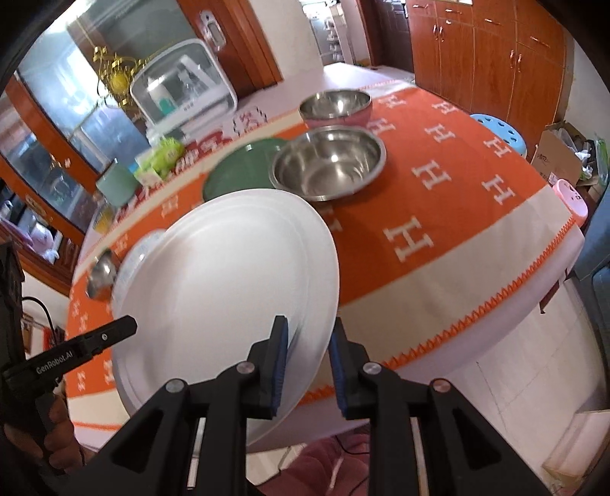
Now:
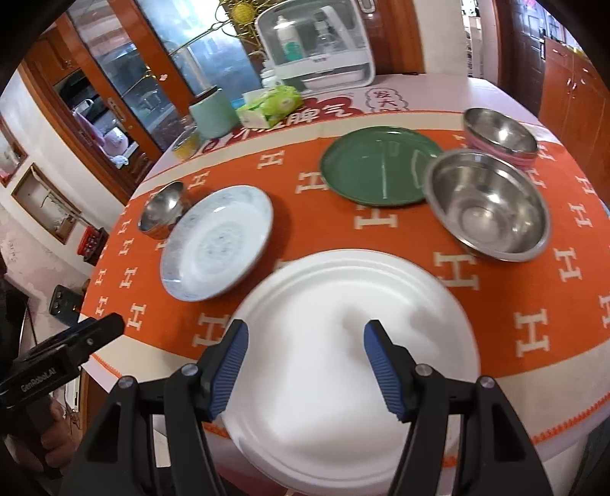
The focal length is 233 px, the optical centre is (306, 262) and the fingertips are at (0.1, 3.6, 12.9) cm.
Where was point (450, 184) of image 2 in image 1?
[296, 168]
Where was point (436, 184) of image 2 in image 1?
[281, 173]
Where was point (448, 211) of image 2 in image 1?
[300, 186]
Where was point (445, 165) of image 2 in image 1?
[285, 157]
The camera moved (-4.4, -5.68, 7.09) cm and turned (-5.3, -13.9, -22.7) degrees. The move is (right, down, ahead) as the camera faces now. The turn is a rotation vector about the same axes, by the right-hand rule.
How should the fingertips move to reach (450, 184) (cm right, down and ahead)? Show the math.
Same point in image 1: (296, 168)
Lens distortion: too large to triangulate
Depth by eye ≈ 21.5 cm
Right of the camera ≈ 16.3 cm
Down from the camera ≈ -8.9 cm
From the fingertips = (right, down, depth) - fingertips = (16.3, -8.9, 21.5) - (0.1, 3.6, 12.9) = (16.2, -12.5, 8.6) cm
Is that point where the fingertips would close? no
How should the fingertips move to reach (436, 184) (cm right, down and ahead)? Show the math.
Same point in image 1: (281, 173)
Lens distortion: too large to triangulate
Depth by eye ≈ 20.5 cm
Right of the camera ≈ 13.6 cm
Down from the camera ≈ -8.1 cm
From the fingertips = (right, down, depth) - fingertips = (13.6, -8.1, 20.5) - (0.1, 3.6, 12.9) = (13.5, -11.7, 7.6) cm
Is that point where the fingertips would close? no
